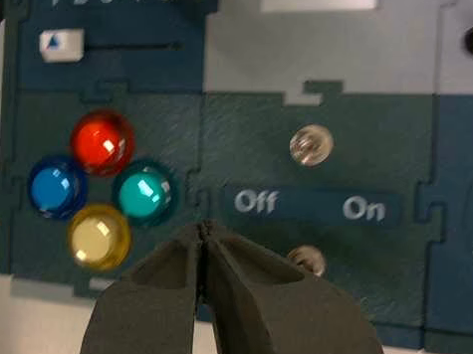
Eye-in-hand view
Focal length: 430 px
Poking the top switch so it drifts toward the white slider: left or right side, as the camera sees it?
a: left
b: right
Answer: b
Using screen coordinates where y increases downward, is the dy needed to move a cursor from the white slider to the top switch negative or positive?
a: positive
b: negative
Answer: a
If y coordinates were measured upward from the bottom edge of the photo, which of the top switch or the white slider would have the smaller y?
a: the white slider
b: the top switch
Answer: b
Someone directly in front of the camera, looking back at it, wants to face the top switch. Should they turn right or left?
a: left
b: right
Answer: a
